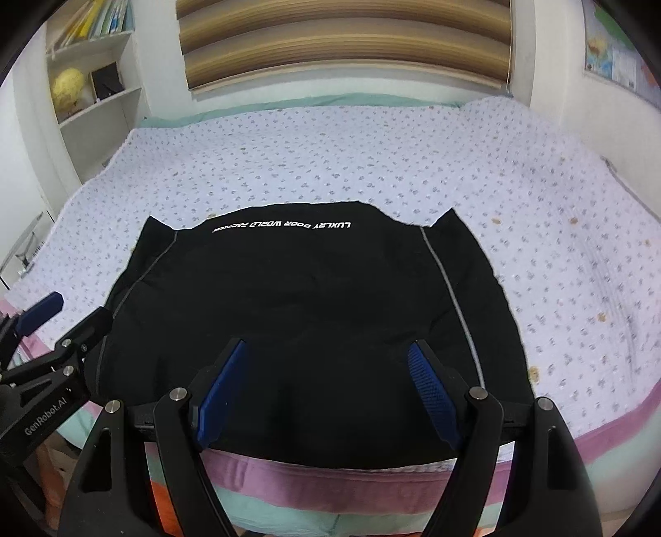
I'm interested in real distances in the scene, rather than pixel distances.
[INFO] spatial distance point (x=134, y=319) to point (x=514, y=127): 101.0 cm.
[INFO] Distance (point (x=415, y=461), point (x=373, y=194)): 45.7 cm.
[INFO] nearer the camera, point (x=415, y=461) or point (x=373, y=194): Point (x=415, y=461).
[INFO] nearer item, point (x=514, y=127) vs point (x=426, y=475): Point (x=426, y=475).
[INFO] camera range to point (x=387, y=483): 16.8 cm.
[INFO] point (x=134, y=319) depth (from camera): 21.9 cm.
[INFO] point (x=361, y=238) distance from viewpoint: 27.1 cm.
